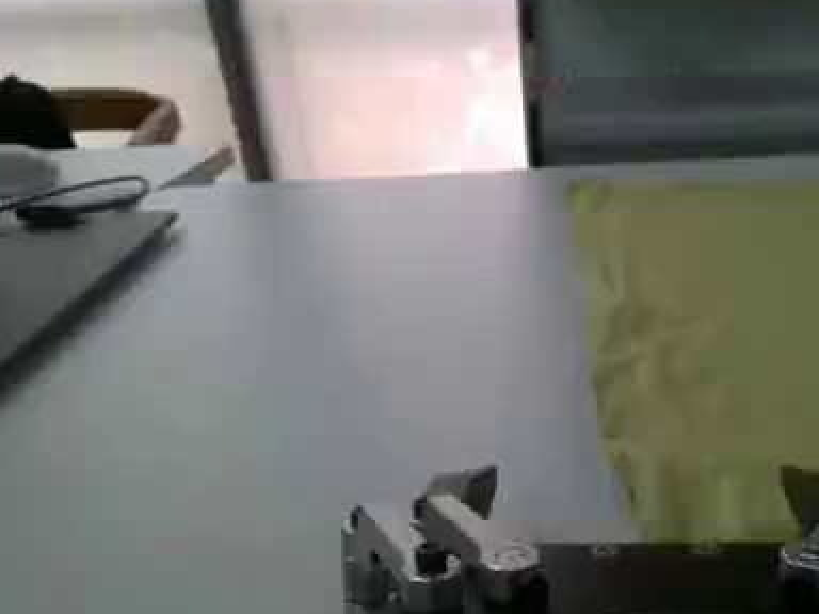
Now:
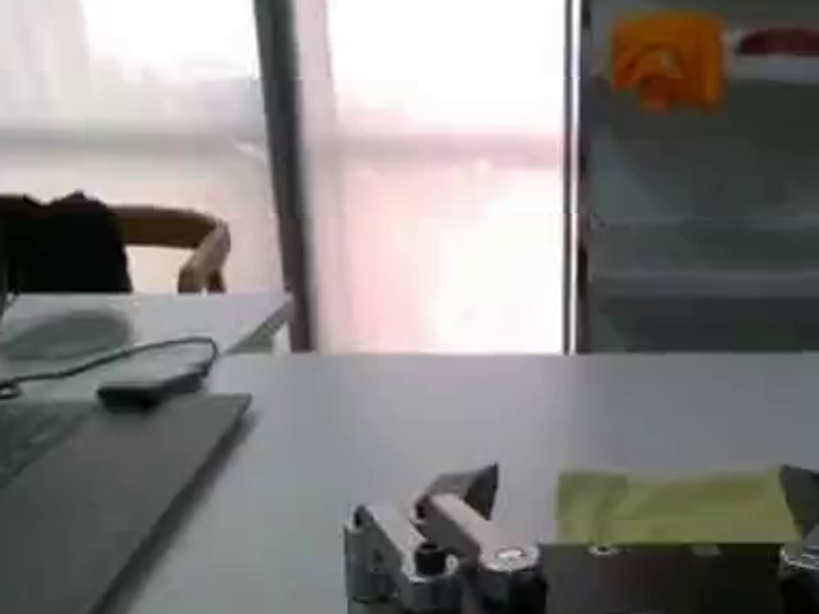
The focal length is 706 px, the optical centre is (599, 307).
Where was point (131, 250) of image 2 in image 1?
[78, 135]
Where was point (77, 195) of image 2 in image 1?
[10, 79]
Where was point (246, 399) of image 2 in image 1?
[170, 216]
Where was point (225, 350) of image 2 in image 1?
[157, 186]
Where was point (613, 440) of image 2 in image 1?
[538, 229]
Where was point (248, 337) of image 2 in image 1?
[184, 175]
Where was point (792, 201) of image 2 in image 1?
[756, 44]
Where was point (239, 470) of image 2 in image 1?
[164, 270]
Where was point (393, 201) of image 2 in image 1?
[346, 71]
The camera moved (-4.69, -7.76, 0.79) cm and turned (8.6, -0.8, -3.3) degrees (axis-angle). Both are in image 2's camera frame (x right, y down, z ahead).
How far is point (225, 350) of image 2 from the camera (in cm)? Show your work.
Match in image 1: (157, 186)
Lens distortion: small
Without the rotation = (157, 186) rotated by (-8.6, 0.8, 3.3) degrees = (182, 269)
Shift in y = 269 - 350 = -81 px
Pixels from centre = 269 - 307 = -38 px
Depth = (focal length * move down - pixels from centre * move ahead) / shift = (706 * (-7.76) - (-38) * 0.79) / (-81) = (-5478.56 - (-30.02)) / (-81) = -5448.54 / (-81) = 67.3 cm
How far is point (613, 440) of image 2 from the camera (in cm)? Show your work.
Match in image 1: (538, 229)
Lens distortion: small
Without the rotation = (538, 229) rotated by (-8.6, 0.8, 3.3) degrees = (550, 332)
Shift in y = 332 - 440 = -108 px
Pixels from centre = 332 - 307 = 25 px
Depth = (focal length * move down - pixels from centre * move ahead) / shift = (706 * (-7.76) - 25 * 0.79) / (-108) = (-5478.56 - 19.75) / (-108) = -5498.31 / (-108) = 50.9 cm
